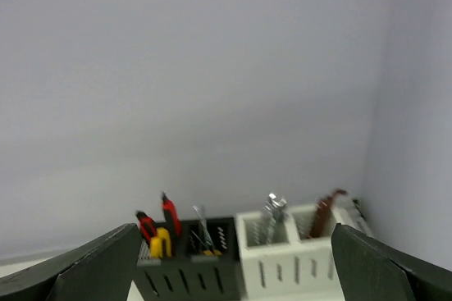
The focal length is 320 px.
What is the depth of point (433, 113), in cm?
49.0
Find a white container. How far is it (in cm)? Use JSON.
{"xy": [295, 264], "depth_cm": 55.8}
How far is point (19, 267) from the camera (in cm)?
75.1
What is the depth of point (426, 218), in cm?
54.8
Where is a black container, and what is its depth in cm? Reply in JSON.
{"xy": [191, 276], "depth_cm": 56.2}
